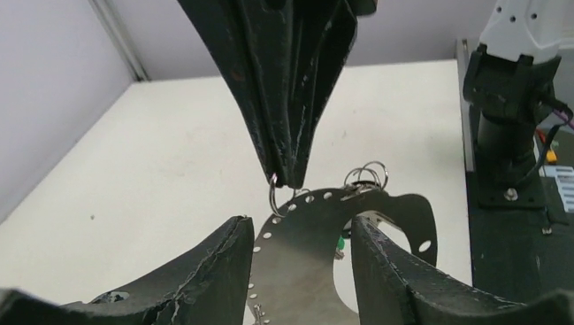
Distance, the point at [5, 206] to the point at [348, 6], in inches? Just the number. 28.0
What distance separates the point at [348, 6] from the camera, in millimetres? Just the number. 158
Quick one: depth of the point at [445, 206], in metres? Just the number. 0.439
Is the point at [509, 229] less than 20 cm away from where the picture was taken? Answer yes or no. no
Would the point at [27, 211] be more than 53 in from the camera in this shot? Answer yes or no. no
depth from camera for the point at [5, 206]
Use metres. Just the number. 0.652
